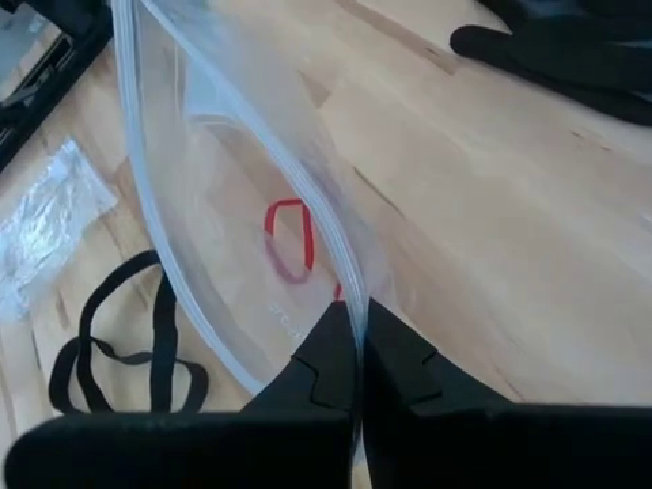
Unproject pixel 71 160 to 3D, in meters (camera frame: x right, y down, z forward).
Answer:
(-0.274, -0.090, 0.460)

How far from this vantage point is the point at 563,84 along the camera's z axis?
0.768ft

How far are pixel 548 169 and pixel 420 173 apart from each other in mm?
67

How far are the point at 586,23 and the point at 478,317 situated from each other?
6.35 inches

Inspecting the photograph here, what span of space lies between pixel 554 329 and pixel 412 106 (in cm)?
15.6

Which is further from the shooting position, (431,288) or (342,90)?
(342,90)

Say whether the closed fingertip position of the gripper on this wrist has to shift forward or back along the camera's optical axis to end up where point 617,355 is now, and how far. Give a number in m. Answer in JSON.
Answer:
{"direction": "forward", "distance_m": 0.081}

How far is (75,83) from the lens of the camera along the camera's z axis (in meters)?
0.518

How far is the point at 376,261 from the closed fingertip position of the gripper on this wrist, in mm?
150

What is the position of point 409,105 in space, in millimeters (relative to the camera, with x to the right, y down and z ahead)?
(53, -89, 282)

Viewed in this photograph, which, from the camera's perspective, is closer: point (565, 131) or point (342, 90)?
point (565, 131)

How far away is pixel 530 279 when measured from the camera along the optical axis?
0.217 metres

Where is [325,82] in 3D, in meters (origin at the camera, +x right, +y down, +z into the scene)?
(-0.001, -0.119, 0.324)

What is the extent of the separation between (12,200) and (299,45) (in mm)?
391

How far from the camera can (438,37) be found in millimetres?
290

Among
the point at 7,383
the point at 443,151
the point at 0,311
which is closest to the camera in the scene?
the point at 443,151

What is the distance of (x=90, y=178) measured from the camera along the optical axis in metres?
0.430

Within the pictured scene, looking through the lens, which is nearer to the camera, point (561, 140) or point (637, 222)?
point (637, 222)

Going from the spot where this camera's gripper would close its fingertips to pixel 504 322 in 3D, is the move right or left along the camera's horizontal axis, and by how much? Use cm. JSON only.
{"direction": "right", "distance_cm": 8.0}

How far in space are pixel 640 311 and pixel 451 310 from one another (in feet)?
0.259

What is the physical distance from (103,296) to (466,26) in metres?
0.325

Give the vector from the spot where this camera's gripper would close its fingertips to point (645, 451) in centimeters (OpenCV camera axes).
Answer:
(1.9, -0.2, -7.4)

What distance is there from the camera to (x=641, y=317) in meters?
0.191

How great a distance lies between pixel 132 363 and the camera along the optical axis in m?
0.318

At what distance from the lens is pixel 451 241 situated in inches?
9.48

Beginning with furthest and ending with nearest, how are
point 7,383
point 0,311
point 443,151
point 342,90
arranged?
point 0,311
point 7,383
point 342,90
point 443,151

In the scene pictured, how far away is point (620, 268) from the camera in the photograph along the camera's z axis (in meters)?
0.201
